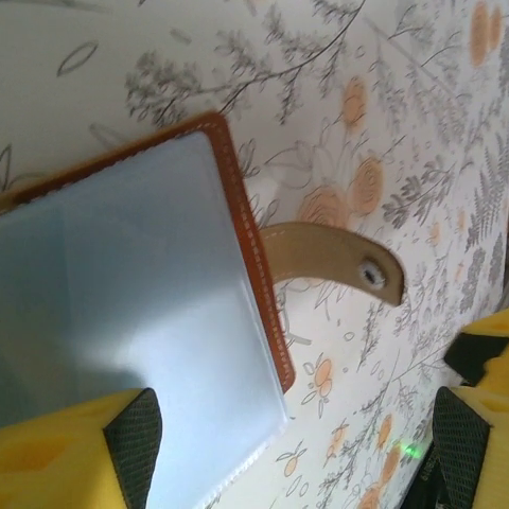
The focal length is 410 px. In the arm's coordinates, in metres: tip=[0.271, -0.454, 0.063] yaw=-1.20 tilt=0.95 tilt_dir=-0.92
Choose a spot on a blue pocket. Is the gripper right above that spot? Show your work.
Blue pocket: pixel (105, 318)
Going straight down, the gripper lands at: (193, 362)
Error right in the picture ≈ -0.023 m
Error up in the picture ≈ 0.021 m
Picture right, in the arm's axes = (cos(yaw), sin(yaw)) = (cos(-1.20), sin(-1.20)) = (0.362, -0.932)
Picture up, in the arm's axes = (-sin(yaw), cos(yaw)) = (0.932, 0.362)
Move = error right × picture right + error up × picture up = -0.023 × (0.362, -0.932) + 0.021 × (0.932, 0.362) = (0.011, 0.029) m
Target = tip + move = (0.271, -0.454) + (0.011, 0.029) = (0.282, -0.425) m
Length of the move = √(0.011² + 0.029²) = 0.031 m
Lined up (within 0.02 m)? 0.031 ≥ 0.02, so no
